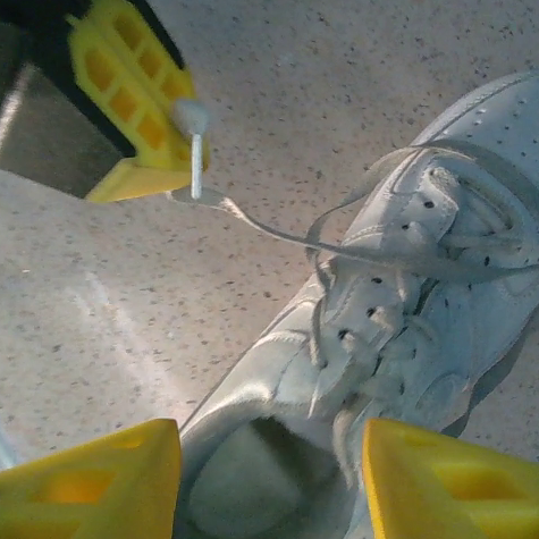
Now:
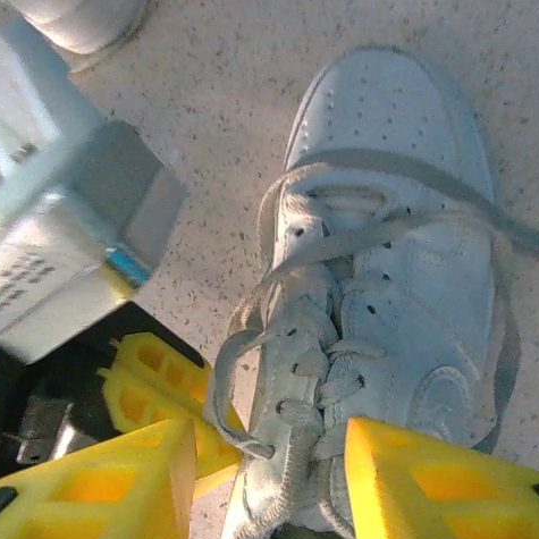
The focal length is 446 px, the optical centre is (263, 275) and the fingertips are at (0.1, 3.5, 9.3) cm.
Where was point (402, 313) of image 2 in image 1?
[459, 320]
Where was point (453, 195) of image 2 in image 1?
out of view
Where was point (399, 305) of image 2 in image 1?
[462, 313]
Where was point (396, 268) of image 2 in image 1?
[479, 285]
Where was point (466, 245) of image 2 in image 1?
[527, 297]
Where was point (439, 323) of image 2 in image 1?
[473, 342]
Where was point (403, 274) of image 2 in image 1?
[480, 292]
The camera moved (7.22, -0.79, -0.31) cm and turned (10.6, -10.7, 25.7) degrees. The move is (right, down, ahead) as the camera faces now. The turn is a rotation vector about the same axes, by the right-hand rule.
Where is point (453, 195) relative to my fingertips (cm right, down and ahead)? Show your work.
Match in image 1: out of view, so can't triangulate
Depth ≈ 17.0 cm
Right of the camera = (x - centre x) × depth / focal length = (453 - 263) × 17.0 / 446 = 7.2 cm
Down from the camera = (y - centre y) × depth / focal length = (195 - 275) × 17.0 / 446 = -3.0 cm
From the fingertips = (right, down, depth) - fingertips = (7.2, -3.0, 17.0) - (0.1, 3.5, 9.3) = (7.1, -6.5, 7.7) cm
Between the fingers? no
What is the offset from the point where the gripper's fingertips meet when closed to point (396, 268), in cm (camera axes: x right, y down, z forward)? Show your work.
Match in image 1: (479, 285)
Lens distortion: small
With the camera's turn undone = (479, 285) rotated by (-10.6, 10.7, -25.7) degrees = (590, 245)
Shift in x = 590 - 396 = 194 px
Pixels from centre = 590 - 263 = 327 px
Depth = (focal length × move right - pixels from centre × move ahead) / shift = (446 × 7.22 - 327 × (-0.31)) / 194 = (3220.12 - (-101.37)) / 194 = 3321.49 / 194 = 17.1 cm
Right of the camera = (x - centre x) × depth / focal length = (396 - 263) × 17.1 / 446 = 5.1 cm
Down from the camera = (y - centre y) × depth / focal length = (268 - 275) × 17.1 / 446 = -0.3 cm
From the fingertips = (right, down, depth) - fingertips = (5.1, -0.3, 17.1) - (0.1, 3.5, 9.3) = (5.0, -3.8, 7.8) cm
Between the fingers? no
